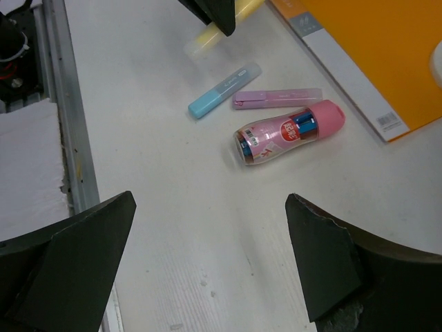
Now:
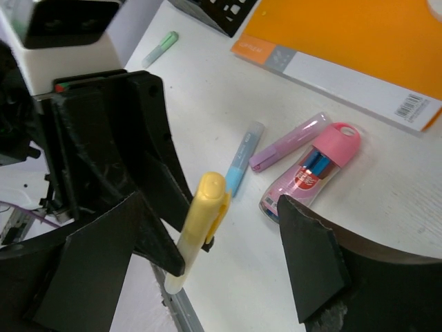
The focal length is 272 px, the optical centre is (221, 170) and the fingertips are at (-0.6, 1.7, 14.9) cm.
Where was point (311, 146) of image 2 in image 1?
[304, 109]
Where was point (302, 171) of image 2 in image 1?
[290, 123]
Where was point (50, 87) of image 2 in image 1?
out of view
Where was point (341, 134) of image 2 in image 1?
[336, 111]
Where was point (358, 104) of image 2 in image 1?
[353, 99]
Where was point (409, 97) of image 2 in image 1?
[390, 114]
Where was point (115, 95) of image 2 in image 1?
out of view
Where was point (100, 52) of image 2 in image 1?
out of view
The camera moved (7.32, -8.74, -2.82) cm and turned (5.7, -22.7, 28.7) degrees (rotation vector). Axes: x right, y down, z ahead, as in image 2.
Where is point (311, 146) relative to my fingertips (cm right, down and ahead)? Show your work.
In image 1: (304, 109)
Lens distortion: small
With the camera's turn undone = (304, 109) rotated by (-5.7, 22.7, -28.7) degrees = (392, 60)
Parallax in y = 60 - 146 = -86 px
Pixels from centre = 60 - 170 = -110 px
Depth = (focal length * move down - pixels from centre * move ahead) / parallax = (272 * (-8.74) - (-110) * (-2.82)) / (-86) = (-2377.28 - 310.2) / (-86) = -2687.48 / (-86) = 31.2 cm
Right of the camera = (x - centre x) * depth / focal length = (311 - 221) * 31.2 / 272 = 10.3 cm
Down from the camera = (y - centre y) * depth / focal length = (146 - 170) * 31.2 / 272 = -2.8 cm
From the fingertips = (right, down, depth) - fingertips = (10.3, -2.8, 31.2) - (-0.6, 1.7, 14.9) = (10.9, -4.5, 16.3) cm
Between the fingers? no
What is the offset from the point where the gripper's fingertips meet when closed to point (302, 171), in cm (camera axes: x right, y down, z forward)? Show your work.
In image 1: (290, 123)
Lens distortion: small
With the camera's turn undone = (290, 123) rotated by (-5.7, 22.7, -28.7) degrees = (384, 83)
Parallax in y = 83 - 171 = -88 px
Pixels from centre = 83 - 170 = -87 px
Depth = (focal length * move down - pixels from centre * move ahead) / parallax = (272 * (-8.74) - (-87) * (-2.82)) / (-88) = (-2377.28 - 245.34) / (-88) = -2622.62 / (-88) = 29.8 cm
Right of the camera = (x - centre x) * depth / focal length = (302 - 221) * 29.8 / 272 = 8.9 cm
Down from the camera = (y - centre y) * depth / focal length = (171 - 170) * 29.8 / 272 = 0.1 cm
From the fingertips = (right, down, depth) - fingertips = (8.9, 0.1, 29.8) - (-0.6, 1.7, 14.9) = (9.5, -1.6, 14.9) cm
Between the fingers? no
